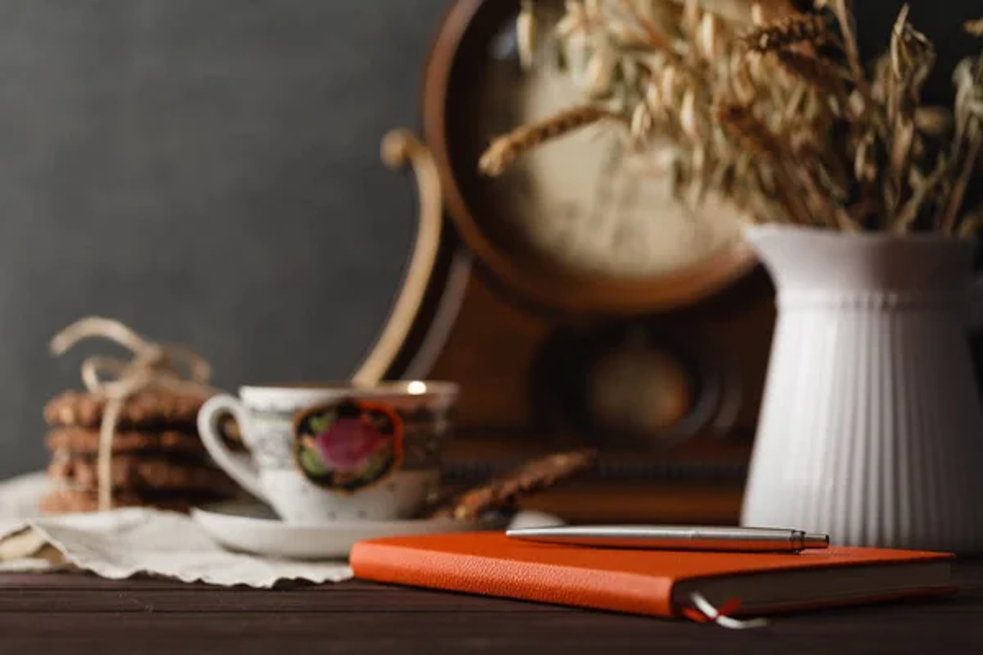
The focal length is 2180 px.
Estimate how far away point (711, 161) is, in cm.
101.2
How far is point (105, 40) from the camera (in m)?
1.296
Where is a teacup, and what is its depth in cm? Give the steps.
Pixel: (336, 447)
Endpoints: (205, 444), (441, 447)
Span in pixels = √((441 - 205)² + (447 - 444)²) = 236 px
Physical span ≈ 10.7 cm
Distance from the camera = focal length × physical span / span in pixels = 2180 × 10.7 / 236 = 98.8 cm
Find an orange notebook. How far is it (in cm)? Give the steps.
Pixel: (649, 572)
Endpoints: (349, 562), (949, 587)
Span in pixels = √((949 - 349)² + (587 - 562)²) = 601 px
Physical span ≈ 23.0 cm
Distance from the camera = focal length × physical span / span in pixels = 2180 × 23.0 / 601 = 83.4 cm
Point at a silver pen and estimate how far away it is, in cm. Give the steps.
Pixel: (675, 536)
Endpoints: (505, 533), (826, 542)
Span in pixels = √((826 - 505)² + (542 - 533)²) = 321 px
Physical span ≈ 12.7 cm
Distance from the camera = focal length × physical span / span in pixels = 2180 × 12.7 / 321 = 86.2 cm
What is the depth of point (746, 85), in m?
0.974
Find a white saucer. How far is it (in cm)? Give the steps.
Pixel: (310, 537)
Endpoints: (192, 518), (503, 528)
Span in pixels = √((503 - 192)² + (528 - 518)²) = 311 px
Physical span ≈ 13.7 cm
Distance from the camera = focal length × physical span / span in pixels = 2180 × 13.7 / 311 = 96.0 cm
